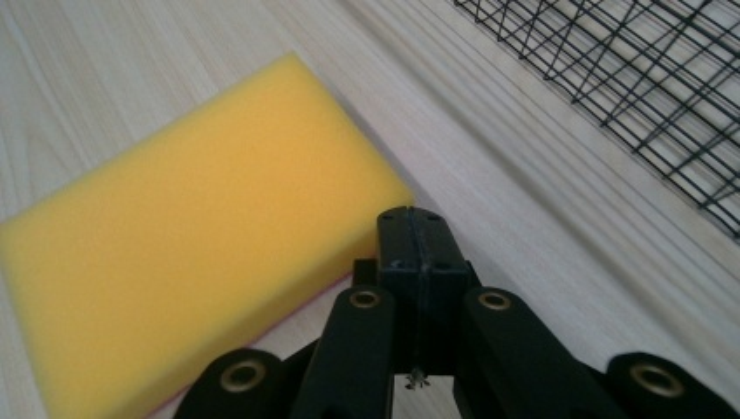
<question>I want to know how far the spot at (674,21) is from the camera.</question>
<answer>About 14.8 centimeters</answer>
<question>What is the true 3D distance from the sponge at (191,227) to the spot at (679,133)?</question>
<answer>About 16.7 centimeters</answer>
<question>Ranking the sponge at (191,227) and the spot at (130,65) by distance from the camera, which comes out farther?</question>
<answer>The spot at (130,65)</answer>
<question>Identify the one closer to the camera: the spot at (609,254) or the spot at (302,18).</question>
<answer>The spot at (609,254)</answer>
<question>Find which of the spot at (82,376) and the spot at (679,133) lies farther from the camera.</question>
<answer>The spot at (679,133)</answer>
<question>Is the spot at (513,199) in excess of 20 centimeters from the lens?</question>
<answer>No</answer>
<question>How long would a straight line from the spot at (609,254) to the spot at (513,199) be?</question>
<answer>About 3.4 centimeters</answer>
